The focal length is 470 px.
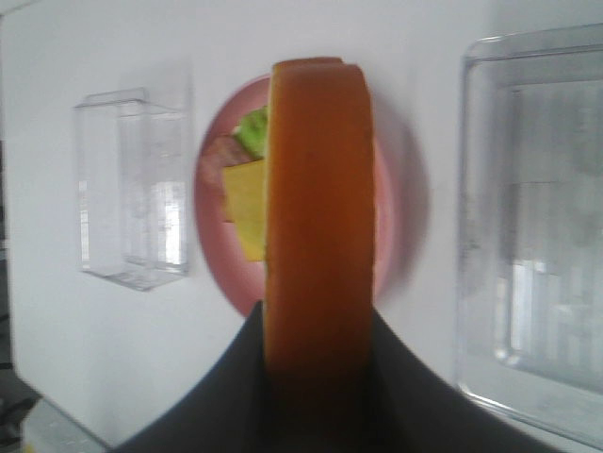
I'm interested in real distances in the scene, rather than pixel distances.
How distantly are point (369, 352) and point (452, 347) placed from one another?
255 mm

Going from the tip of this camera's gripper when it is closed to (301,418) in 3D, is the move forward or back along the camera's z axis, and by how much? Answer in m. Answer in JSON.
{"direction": "back", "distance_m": 0.036}

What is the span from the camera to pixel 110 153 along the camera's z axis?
57.3cm

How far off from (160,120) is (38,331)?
1.506 ft

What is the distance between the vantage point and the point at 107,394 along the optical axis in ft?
2.022

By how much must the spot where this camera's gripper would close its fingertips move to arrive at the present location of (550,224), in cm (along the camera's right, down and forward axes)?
(14.6, -2.2, 15.8)

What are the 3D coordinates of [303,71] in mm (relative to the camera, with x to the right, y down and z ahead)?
(1, -26, 89)

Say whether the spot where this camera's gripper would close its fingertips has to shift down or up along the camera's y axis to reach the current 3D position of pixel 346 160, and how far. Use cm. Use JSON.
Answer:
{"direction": "up", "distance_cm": 3.9}

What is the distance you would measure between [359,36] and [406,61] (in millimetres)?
45

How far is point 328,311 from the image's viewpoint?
0.266 ft

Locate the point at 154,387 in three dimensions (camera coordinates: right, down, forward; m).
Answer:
(-0.168, 0.205, 0.546)

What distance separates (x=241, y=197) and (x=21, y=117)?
53.2 centimetres

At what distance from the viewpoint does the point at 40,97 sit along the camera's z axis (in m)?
0.681

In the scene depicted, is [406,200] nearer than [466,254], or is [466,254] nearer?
[466,254]

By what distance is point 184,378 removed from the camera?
1.670ft

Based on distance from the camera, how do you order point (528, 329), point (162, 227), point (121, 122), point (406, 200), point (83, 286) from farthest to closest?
point (83, 286) → point (121, 122) → point (162, 227) → point (406, 200) → point (528, 329)

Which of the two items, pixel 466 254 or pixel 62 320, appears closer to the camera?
pixel 466 254

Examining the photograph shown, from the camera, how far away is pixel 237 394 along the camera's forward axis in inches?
3.00

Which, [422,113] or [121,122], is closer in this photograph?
[422,113]

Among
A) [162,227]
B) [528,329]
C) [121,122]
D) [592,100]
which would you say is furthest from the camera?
[121,122]

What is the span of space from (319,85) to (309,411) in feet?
0.191

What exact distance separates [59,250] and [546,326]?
0.632 meters

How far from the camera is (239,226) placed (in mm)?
387

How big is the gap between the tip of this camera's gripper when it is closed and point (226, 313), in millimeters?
354

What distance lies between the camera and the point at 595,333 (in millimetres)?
265

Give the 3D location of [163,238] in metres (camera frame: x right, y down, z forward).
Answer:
(-0.151, 0.032, 0.516)

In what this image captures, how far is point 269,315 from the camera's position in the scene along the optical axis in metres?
0.083
